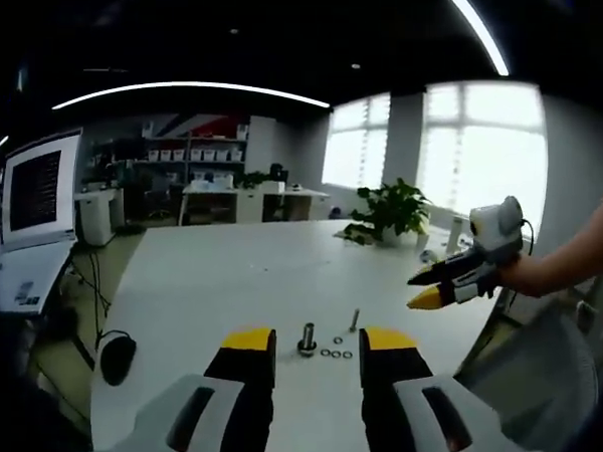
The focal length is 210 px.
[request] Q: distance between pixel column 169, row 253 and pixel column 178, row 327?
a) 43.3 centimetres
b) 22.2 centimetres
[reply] a
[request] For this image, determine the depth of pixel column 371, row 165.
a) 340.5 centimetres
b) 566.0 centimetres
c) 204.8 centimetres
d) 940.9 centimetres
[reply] a
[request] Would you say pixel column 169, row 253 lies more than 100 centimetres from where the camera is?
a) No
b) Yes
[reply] a
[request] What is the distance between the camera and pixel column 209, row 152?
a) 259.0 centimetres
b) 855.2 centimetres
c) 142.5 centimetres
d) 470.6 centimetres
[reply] d
